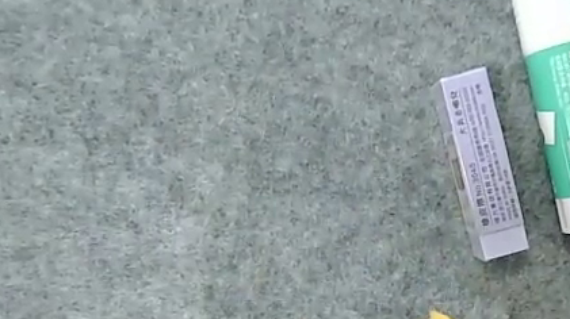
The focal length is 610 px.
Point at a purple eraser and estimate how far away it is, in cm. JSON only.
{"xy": [484, 164], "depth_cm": 19.1}
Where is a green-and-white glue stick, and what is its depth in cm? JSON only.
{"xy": [569, 104], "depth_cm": 18.8}
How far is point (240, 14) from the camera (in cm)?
20.1
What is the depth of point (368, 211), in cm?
20.7
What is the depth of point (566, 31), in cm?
18.6
